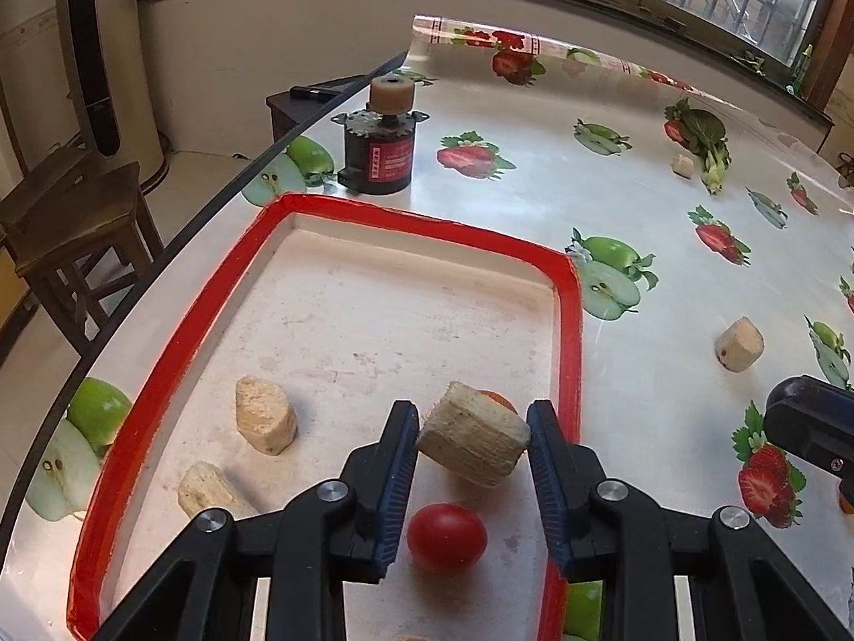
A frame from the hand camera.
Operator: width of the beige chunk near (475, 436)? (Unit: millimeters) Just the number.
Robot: 27
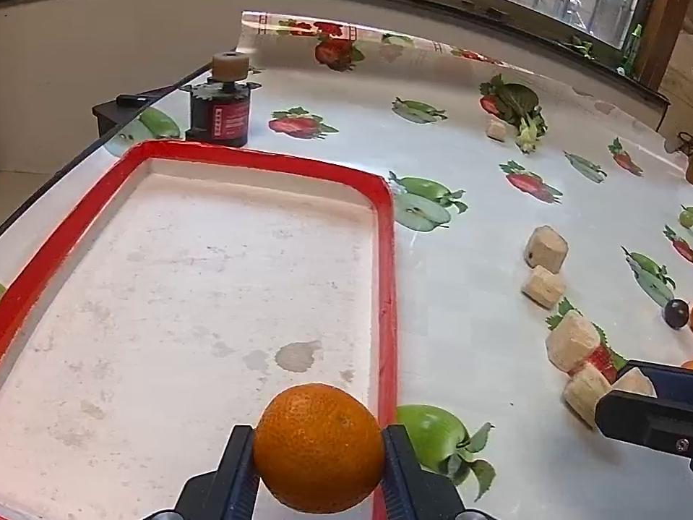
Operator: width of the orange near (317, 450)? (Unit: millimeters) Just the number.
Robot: 33
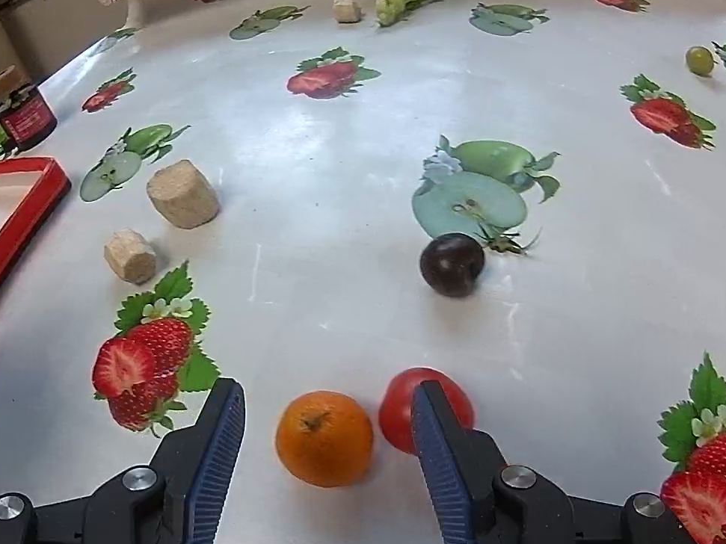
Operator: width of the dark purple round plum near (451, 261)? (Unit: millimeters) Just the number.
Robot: 26
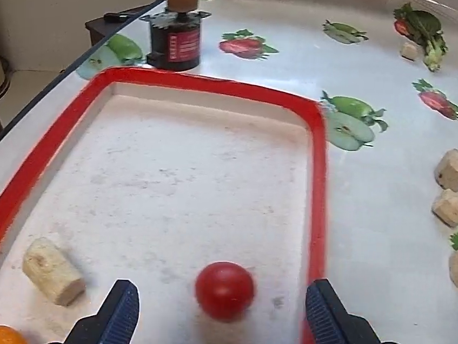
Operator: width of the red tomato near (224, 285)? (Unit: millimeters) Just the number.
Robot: 31
